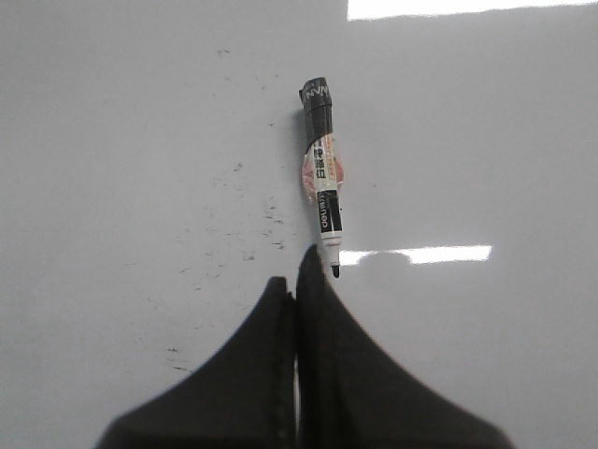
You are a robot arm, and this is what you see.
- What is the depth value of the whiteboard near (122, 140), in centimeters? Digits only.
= 34.3
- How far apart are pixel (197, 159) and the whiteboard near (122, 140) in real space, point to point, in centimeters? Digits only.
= 5.8
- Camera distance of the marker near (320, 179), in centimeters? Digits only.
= 31.2
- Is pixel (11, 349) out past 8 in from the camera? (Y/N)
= Y
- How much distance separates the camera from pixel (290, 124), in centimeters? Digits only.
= 34.5
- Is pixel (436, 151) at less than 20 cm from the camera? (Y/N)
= N
